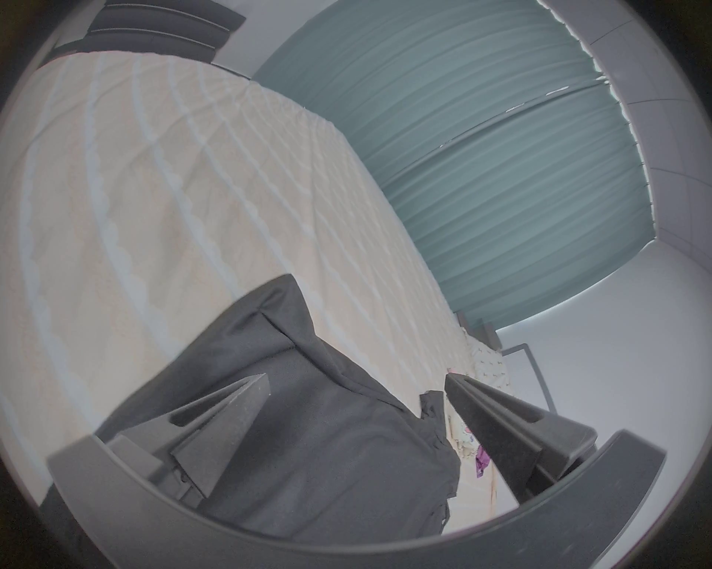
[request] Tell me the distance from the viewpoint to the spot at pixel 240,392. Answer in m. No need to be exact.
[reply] 0.07 metres
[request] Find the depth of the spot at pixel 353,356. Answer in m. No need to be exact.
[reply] 0.25 metres
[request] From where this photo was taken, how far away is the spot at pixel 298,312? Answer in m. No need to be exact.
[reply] 0.19 metres
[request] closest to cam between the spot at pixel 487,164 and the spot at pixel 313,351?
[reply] the spot at pixel 313,351
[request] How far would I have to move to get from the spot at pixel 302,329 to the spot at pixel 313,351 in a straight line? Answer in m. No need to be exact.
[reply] 0.03 metres
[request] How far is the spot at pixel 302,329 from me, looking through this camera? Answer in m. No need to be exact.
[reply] 0.19 metres
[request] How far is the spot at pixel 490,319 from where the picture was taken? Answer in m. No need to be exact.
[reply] 1.59 metres
